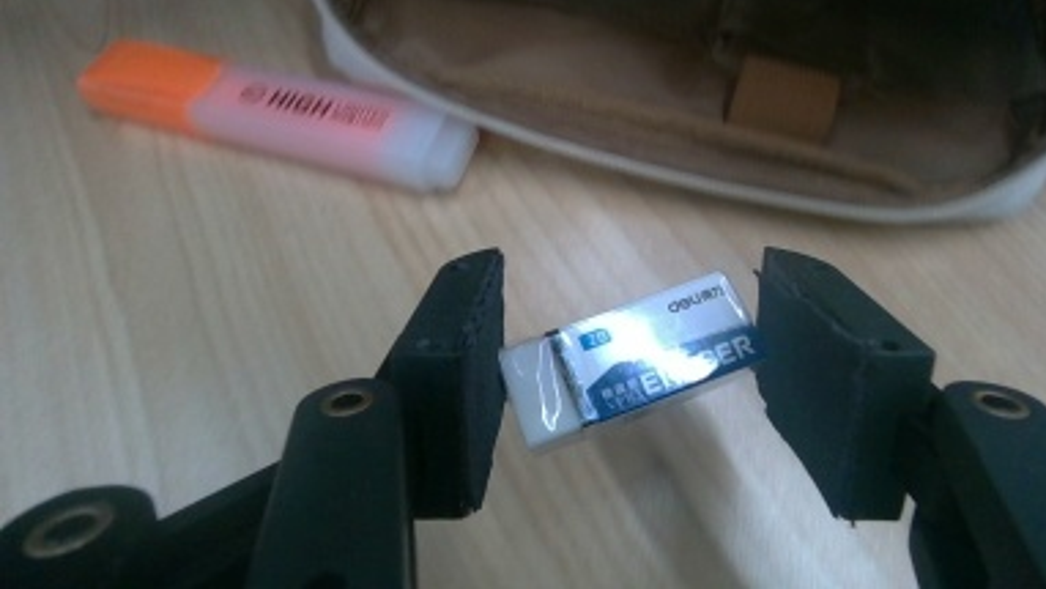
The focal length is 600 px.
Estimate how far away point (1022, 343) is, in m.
0.139
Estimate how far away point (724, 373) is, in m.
0.083
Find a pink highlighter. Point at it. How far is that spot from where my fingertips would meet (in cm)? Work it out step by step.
Where the fingertips would meet: at (626, 294), depth ~ 11.2 cm
Pink highlighter: at (343, 130), depth ~ 16.4 cm
Forward = object depth - fingertip depth = 16.4 - 11.2 = 5.2 cm
Right of the fingertips ~ -7.4 cm
Down from the fingertips ~ -4.2 cm
Distance = sqrt(forward**2 + right**2 + down**2) = sqrt(5.2**2 + (-7.4)**2 + (-4.2)**2) = 10.0 cm
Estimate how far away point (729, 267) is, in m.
0.152
